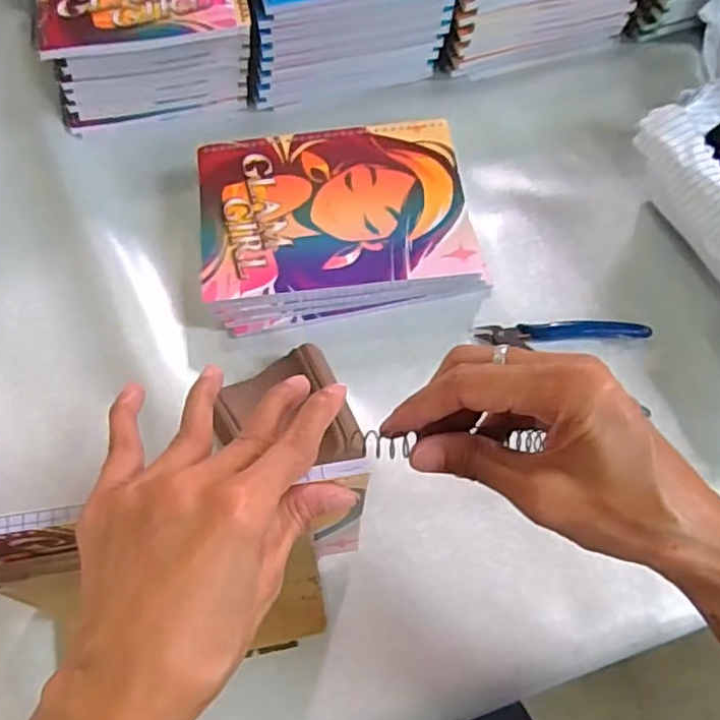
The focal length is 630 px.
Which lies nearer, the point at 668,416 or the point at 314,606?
the point at 314,606

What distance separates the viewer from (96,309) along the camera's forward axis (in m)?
0.480

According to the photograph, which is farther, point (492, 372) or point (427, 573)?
point (427, 573)

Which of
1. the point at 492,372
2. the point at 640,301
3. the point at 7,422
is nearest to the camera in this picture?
the point at 492,372

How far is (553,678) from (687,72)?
1.733ft

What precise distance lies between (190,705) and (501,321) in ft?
1.177

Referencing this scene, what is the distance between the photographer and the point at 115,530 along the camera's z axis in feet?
0.701

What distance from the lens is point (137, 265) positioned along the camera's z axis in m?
0.495

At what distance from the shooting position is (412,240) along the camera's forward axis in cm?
47.8

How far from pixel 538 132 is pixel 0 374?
47.9 cm

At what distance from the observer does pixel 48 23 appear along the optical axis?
49.0cm

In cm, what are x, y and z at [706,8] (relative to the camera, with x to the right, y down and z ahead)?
(29.0, -29.2, 61.2)

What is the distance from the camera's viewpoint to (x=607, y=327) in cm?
48.8

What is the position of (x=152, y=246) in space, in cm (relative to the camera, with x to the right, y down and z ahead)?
(-16.7, -8.7, 50.4)

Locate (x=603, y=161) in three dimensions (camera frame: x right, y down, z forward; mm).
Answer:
(197, -158, 567)

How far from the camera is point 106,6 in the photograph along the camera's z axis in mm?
502

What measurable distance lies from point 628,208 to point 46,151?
48.7 cm

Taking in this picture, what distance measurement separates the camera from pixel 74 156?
0.549 meters

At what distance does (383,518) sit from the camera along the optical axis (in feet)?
1.314

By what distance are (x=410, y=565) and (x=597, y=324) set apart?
0.764 ft

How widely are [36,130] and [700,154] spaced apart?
20.55 inches

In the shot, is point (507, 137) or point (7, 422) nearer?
point (7, 422)

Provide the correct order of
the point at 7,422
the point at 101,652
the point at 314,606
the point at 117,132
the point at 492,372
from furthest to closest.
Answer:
the point at 117,132, the point at 7,422, the point at 314,606, the point at 492,372, the point at 101,652
